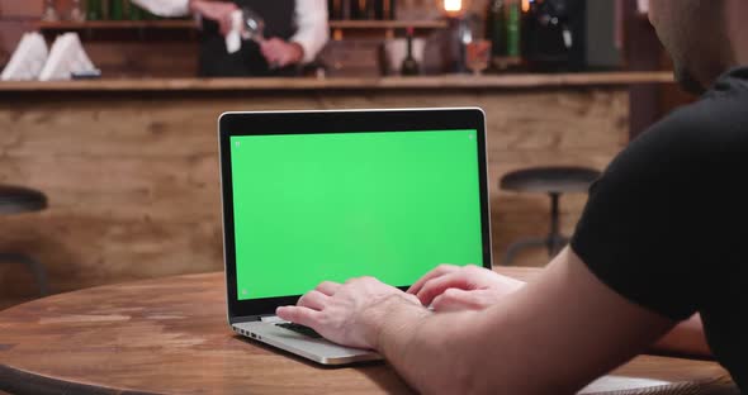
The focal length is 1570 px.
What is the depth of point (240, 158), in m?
2.09
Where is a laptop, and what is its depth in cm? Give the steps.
Location: (344, 208)
Edge pixels: (225, 258), (483, 150)
Size in the image = sqrt((483 - 225)^2 + (258 - 150)^2) = 280 px
Physical size: about 38.2 cm
Distance = focal length * physical size / size in the image = 1570 * 38.2 / 280 = 214.2 cm
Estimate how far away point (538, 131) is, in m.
4.26
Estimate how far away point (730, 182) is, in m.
1.69
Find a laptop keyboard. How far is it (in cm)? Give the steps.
Location: (301, 329)
Edge pixels: (275, 324), (321, 336)
Size in the image = sqrt((321 - 275)^2 + (336 - 324)^2) = 48 px
Physical size: about 6.1 cm
Distance = focal length * physical size / size in the image = 1570 * 6.1 / 48 = 199.5 cm
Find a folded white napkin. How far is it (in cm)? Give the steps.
Location: (66, 58)
Edge pixels: (39, 80), (81, 44)
Size in the image = sqrt((81 - 39)^2 + (80 - 44)^2) = 55 px
Physical size: about 14.4 cm
Distance = focal length * physical size / size in the image = 1570 * 14.4 / 55 = 411.1 cm
